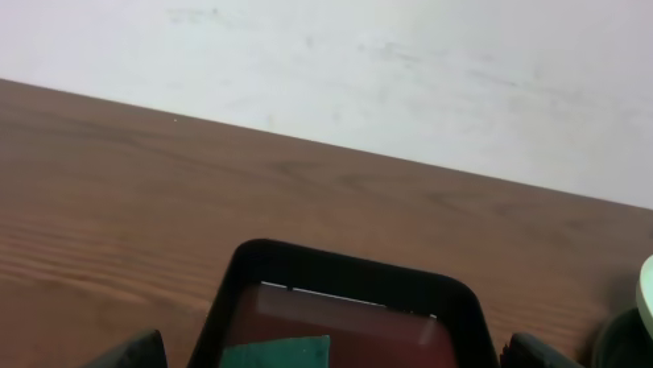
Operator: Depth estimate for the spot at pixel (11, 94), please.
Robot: 53.9 centimeters
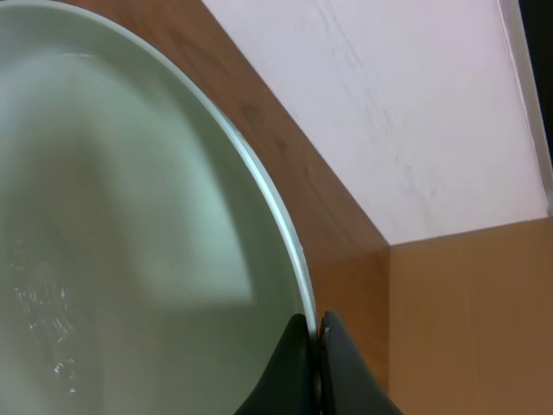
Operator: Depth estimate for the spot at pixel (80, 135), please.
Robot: 12.5 centimeters
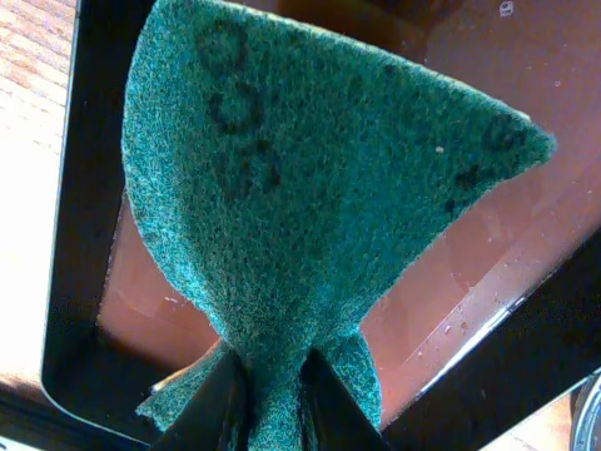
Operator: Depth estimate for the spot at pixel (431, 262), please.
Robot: 17.1 centimeters
